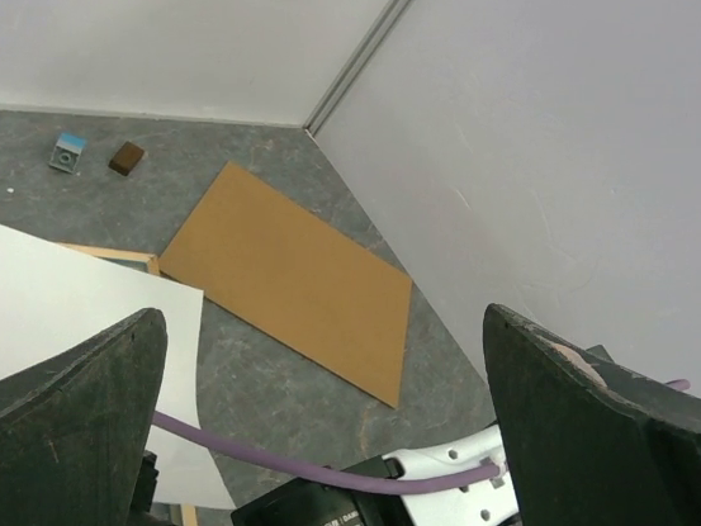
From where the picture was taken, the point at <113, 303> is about 65.4 cm away.
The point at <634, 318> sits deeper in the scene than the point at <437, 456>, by 55.1 cm.
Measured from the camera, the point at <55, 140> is 75.8 cm away.
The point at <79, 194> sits 72.6 cm from the camera.
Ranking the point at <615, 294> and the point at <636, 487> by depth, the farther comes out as the point at <615, 294>.
